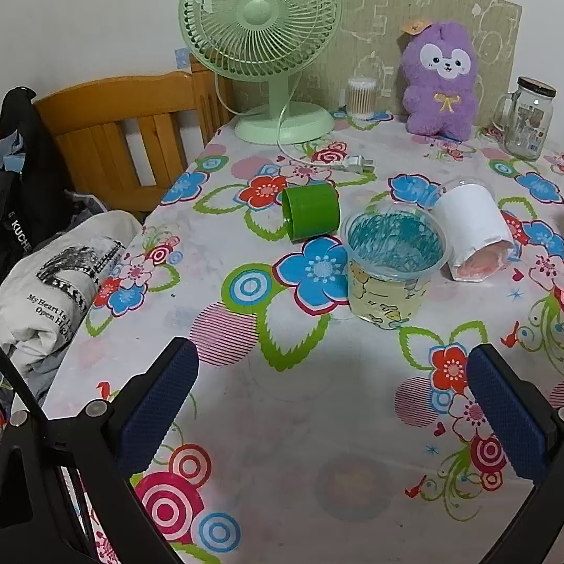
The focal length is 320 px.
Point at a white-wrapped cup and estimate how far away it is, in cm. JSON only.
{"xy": [477, 229], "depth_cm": 24.8}
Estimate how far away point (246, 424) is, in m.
0.185
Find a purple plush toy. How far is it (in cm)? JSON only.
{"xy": [438, 61], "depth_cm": 45.1}
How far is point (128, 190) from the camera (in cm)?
72.3
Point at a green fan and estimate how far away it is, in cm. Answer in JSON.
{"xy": [261, 4], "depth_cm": 30.0}
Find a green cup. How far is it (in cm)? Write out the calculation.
Pixel: (310, 208)
Endpoints: (308, 184), (314, 236)
Apparent size = √((314 - 308)² + (236 - 184)²) = 52 px
Physical size ≈ 5.0 cm
Distance = focal length × physical size / apparent size = 320 × 5.0 / 52 = 30.8 cm
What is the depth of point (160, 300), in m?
0.259
